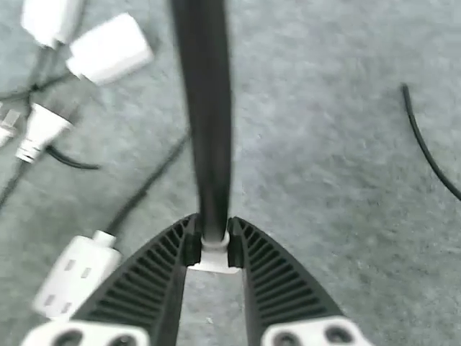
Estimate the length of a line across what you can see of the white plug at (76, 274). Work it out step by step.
Physical span: about 6.7 cm
Edge pixels: (43, 315), (109, 235)
Apparent span = sqrt((109 - 43)^2 + (315 - 235)^2) = 104 px
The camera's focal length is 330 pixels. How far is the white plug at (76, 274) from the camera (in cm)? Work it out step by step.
Distance from the camera = focal length * physical span / apparent span = 330 * 6.7 / 104 = 21.3 cm
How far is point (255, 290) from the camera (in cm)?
9.2
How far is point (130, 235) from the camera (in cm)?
22.7
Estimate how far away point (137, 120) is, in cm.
24.3
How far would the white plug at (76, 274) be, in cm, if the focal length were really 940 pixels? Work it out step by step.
Distance from the camera = focal length * physical span / apparent span = 940 * 6.7 / 104 = 60.6 cm
